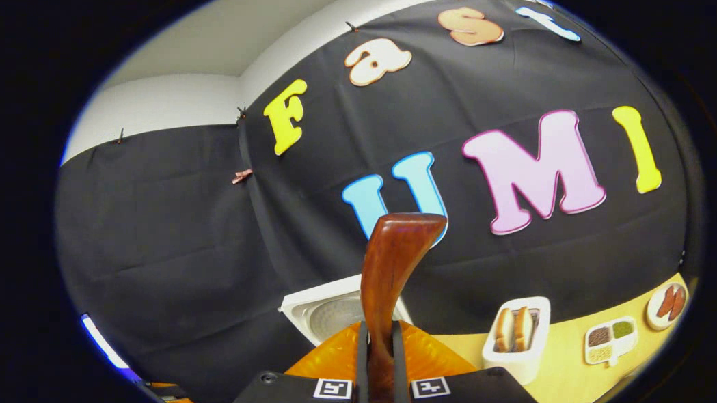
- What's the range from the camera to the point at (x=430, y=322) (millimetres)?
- 628 millimetres
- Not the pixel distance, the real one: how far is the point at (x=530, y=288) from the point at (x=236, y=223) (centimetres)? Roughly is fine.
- 121 centimetres
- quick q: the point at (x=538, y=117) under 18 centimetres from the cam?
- no
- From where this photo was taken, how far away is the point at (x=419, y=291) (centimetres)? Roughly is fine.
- 65 centimetres
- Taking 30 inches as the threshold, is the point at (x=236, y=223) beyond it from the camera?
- yes
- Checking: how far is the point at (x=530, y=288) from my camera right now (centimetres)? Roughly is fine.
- 45 centimetres
